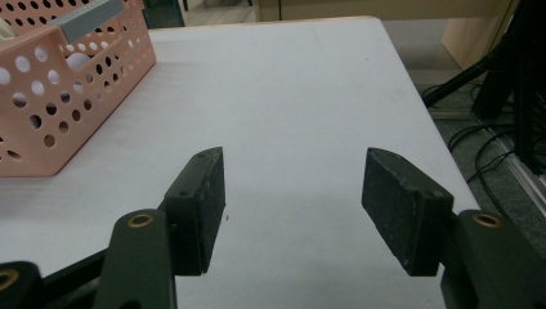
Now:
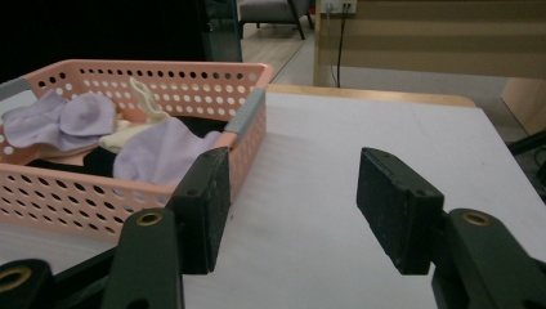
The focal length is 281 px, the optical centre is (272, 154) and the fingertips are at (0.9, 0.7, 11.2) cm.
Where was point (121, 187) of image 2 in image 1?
out of view
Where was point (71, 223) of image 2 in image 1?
out of view
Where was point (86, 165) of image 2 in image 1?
out of view
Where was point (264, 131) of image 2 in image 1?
[153, 61]
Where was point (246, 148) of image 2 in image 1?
[114, 68]
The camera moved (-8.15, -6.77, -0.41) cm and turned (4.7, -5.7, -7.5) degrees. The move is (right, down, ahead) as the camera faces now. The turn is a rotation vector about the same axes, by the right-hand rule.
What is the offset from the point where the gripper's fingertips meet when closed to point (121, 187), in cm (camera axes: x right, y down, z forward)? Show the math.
Same point in image 1: out of view, so can't triangulate
Depth by eye ≈ 16.6 cm
Right of the camera = (x - centre x) * depth / focal length = (121 - 272) * 16.6 / 281 = -8.9 cm
Down from the camera = (y - centre y) * depth / focal length = (187 - 154) * 16.6 / 281 = 1.9 cm
Offset = (right, down, depth) - fingertips = (-8.9, 1.9, 16.6) - (0.9, 0.7, 11.2) = (-9.8, 1.2, 5.4) cm
Would the fingertips close on that exact spot? no
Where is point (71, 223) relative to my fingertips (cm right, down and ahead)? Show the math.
Same point in image 1: out of view, so can't triangulate
Depth by eye ≈ 22.6 cm
Right of the camera ≈ -16.4 cm
Down from the camera ≈ 5.6 cm
Offset = (right, down, depth) - fingertips = (-16.4, 5.6, 22.6) - (0.9, 0.7, 11.2) = (-17.3, 4.9, 11.4) cm
Would the fingertips close on that exact spot? no
